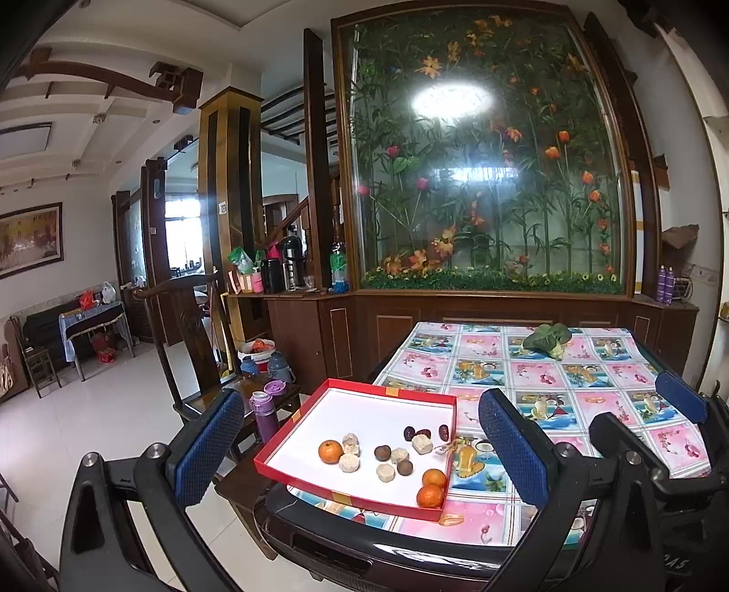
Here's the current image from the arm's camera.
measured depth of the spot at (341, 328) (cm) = 179.4
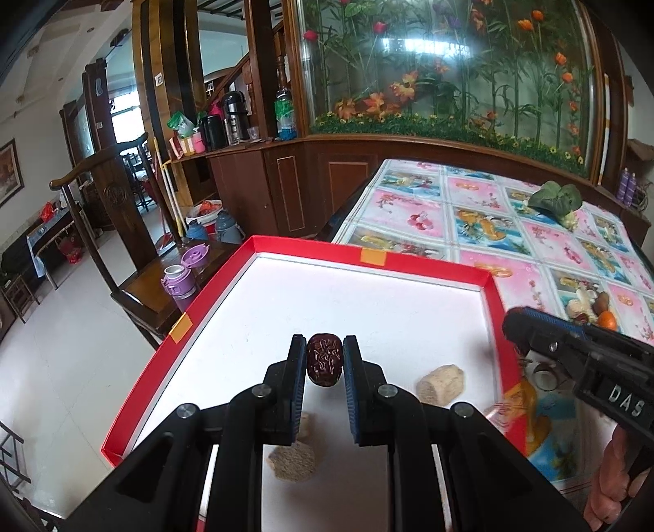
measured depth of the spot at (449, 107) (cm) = 96.3
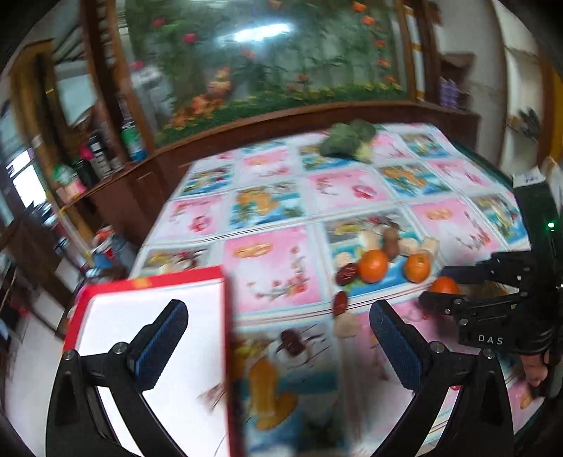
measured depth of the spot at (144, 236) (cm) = 140.4
